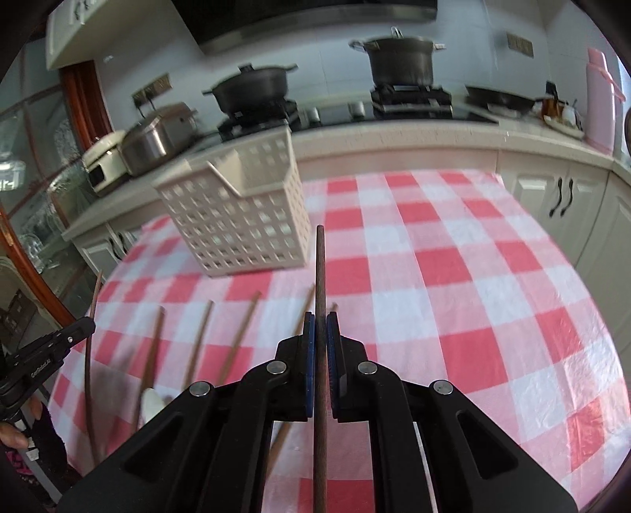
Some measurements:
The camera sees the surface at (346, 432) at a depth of 15 cm.
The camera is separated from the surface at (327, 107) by 71 cm.
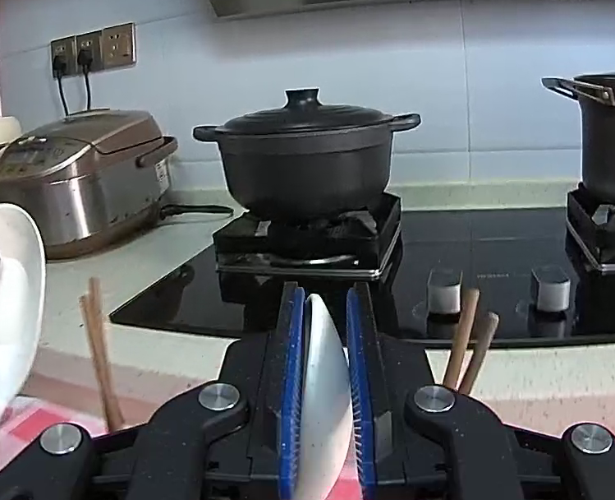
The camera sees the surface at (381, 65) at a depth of 87 cm.
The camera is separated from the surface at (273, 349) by 10 cm.
